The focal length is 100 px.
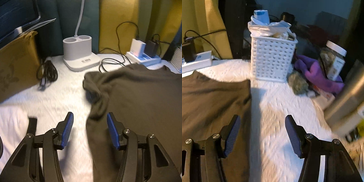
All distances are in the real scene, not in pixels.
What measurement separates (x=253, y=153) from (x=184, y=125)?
0.450ft

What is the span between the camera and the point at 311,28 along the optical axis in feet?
0.90

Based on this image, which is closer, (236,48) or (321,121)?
(321,121)

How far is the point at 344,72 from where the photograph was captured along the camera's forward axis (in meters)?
0.26

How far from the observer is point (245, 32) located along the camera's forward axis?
0.22m

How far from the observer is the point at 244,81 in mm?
221

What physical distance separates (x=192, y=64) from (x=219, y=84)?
5.64 inches

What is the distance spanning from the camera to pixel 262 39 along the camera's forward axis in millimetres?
170

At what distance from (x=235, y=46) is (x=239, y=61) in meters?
0.05

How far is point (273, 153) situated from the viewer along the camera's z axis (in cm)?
13.7

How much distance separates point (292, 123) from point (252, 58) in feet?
0.55

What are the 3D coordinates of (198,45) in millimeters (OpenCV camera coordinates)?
(-261, -165, 244)

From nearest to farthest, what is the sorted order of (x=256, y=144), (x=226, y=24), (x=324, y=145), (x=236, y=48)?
1. (x=324, y=145)
2. (x=256, y=144)
3. (x=226, y=24)
4. (x=236, y=48)

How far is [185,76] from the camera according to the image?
198mm

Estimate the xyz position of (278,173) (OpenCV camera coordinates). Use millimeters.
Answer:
(13, 132, 113)

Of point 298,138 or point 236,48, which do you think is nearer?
point 298,138

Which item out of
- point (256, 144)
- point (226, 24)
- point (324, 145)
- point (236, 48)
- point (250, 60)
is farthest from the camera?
point (250, 60)

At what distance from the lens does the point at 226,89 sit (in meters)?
0.19

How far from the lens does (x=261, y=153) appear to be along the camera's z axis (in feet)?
0.44

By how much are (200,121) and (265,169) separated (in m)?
0.14

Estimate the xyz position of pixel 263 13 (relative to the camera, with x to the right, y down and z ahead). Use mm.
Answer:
(-15, -157, 150)

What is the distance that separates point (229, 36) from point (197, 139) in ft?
0.86

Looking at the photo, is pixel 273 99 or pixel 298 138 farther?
pixel 273 99
